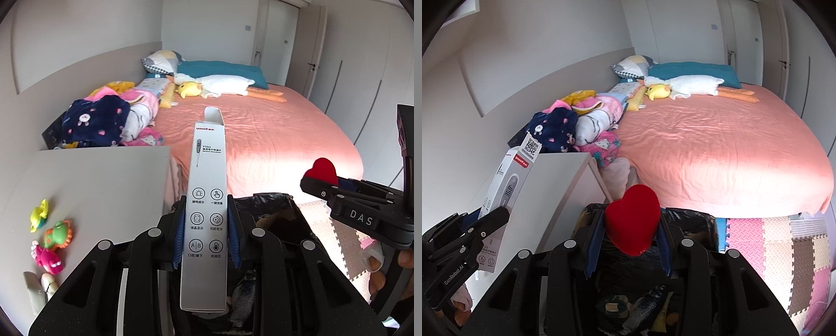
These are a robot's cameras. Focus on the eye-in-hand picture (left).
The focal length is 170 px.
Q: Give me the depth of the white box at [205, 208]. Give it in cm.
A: About 10.2 cm from the camera.
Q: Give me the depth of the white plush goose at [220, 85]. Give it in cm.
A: About 135.5 cm from the camera.
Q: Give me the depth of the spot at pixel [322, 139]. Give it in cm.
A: About 100.6 cm from the camera.
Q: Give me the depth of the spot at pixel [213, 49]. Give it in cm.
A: About 223.8 cm from the camera.
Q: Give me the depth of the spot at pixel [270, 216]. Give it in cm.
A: About 44.4 cm from the camera.
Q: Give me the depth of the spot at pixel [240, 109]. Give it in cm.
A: About 121.6 cm from the camera.
